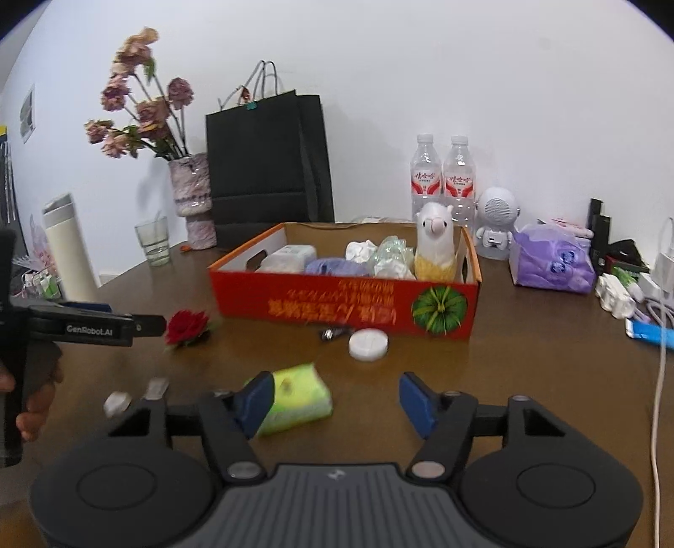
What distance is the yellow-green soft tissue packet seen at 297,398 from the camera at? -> Somewhere near 23.8 centimeters.
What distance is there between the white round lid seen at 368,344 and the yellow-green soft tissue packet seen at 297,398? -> Roughly 10.3 centimeters in a straight line.
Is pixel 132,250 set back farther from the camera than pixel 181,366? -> yes
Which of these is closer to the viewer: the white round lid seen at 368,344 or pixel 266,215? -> The white round lid seen at 368,344 is the nearer one.
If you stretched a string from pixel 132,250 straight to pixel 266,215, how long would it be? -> Estimated: 74.8 centimeters.
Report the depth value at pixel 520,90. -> That's 41.1 centimeters.
